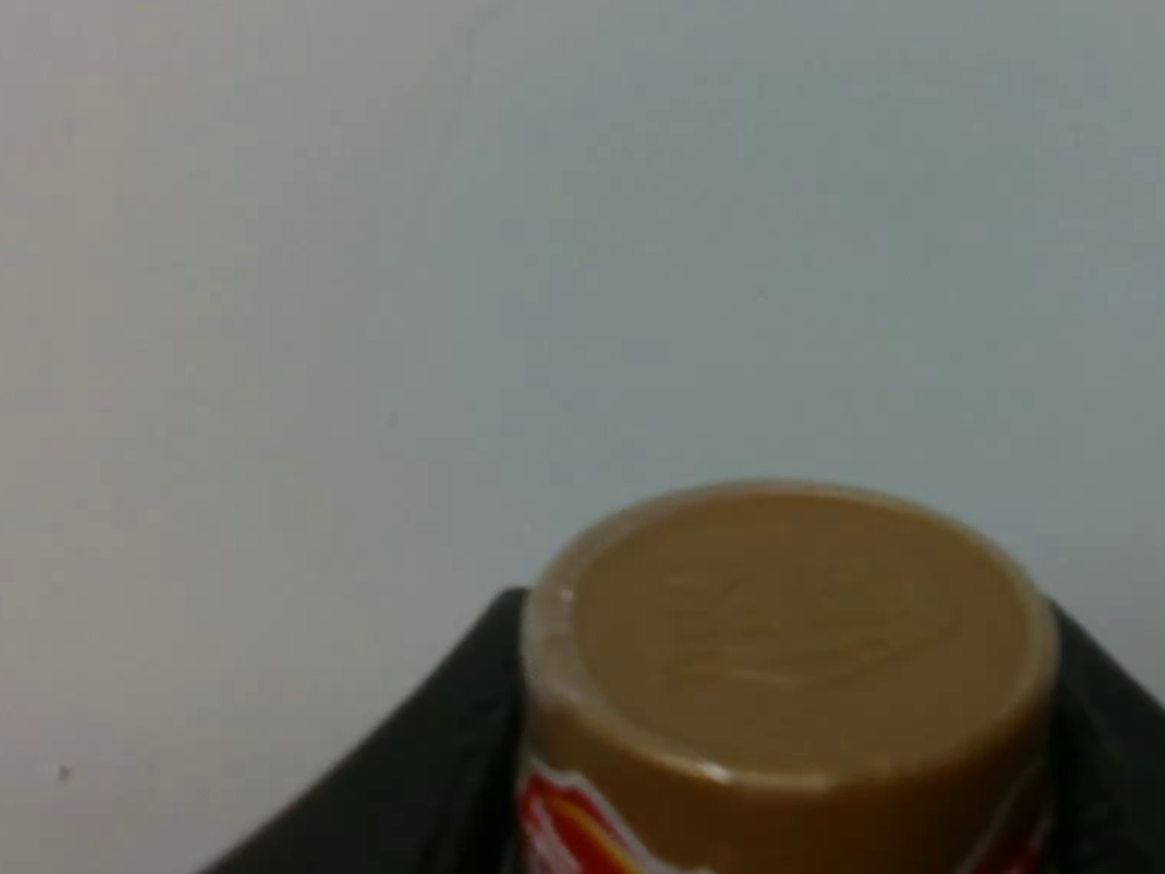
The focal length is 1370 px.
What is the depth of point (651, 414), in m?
0.253
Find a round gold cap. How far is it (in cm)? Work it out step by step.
Pixel: (786, 636)
Edges: (527, 677), (1053, 677)
Span in pixels = 1053 − 527 = 526 px
Physical span ≈ 3.7 cm
Distance = focal length × physical span / span in pixels = 1370 × 3.7 / 526 = 9.6 cm
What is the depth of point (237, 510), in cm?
24.7
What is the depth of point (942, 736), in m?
0.087
